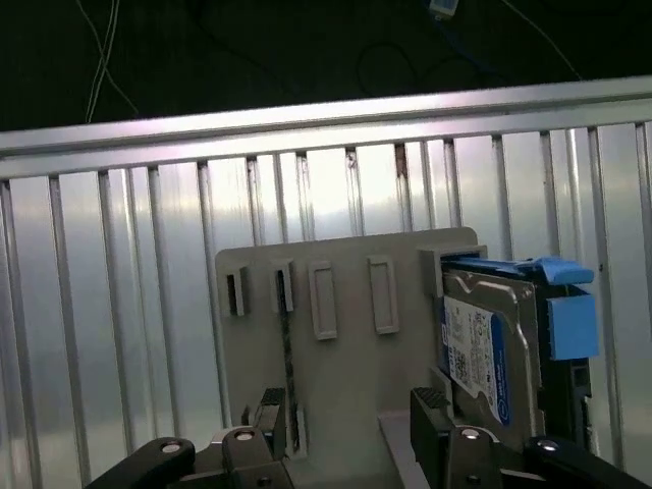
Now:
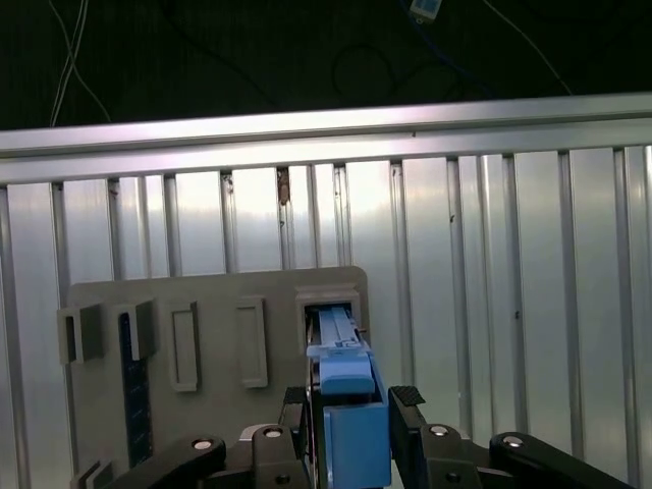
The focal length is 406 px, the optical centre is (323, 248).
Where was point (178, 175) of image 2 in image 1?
[309, 153]
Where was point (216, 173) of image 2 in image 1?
[342, 150]
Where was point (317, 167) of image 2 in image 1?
[429, 143]
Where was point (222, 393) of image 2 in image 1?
[356, 341]
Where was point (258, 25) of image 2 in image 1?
[283, 25]
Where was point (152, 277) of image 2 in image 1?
[289, 242]
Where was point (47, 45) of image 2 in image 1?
[79, 49]
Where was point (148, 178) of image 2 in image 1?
[282, 156]
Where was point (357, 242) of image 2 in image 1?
[465, 207]
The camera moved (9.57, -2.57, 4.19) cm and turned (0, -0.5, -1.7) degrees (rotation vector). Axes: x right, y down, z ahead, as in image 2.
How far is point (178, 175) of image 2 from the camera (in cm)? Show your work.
Same point in image 1: (309, 153)
Lens distortion: small
Without the rotation = (309, 153) rotated by (0, 0.5, 1.7) degrees = (315, 153)
Shift in x = 315 - 178 = 137 px
Pixels from centre = 315 - 323 = -8 px
Depth = (focal length * move right - pixels from centre * move ahead) / shift = (406 * 9.57 - (-8) * 4.19) / 137 = (3885.42 - (-33.52)) / 137 = 3918.94 / 137 = 28.6 cm
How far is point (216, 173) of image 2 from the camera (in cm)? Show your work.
Same point in image 1: (342, 150)
Lens distortion: small
Without the rotation = (342, 150) rotated by (0, 0.5, 1.7) degrees = (348, 151)
Shift in x = 348 - 216 = 132 px
Pixels from centre = 348 - 323 = 25 px
Depth = (focal length * move right - pixels from centre * move ahead) / shift = (406 * 9.57 - 25 * 4.19) / 132 = (3885.42 - 104.75) / 132 = 3780.67 / 132 = 28.6 cm
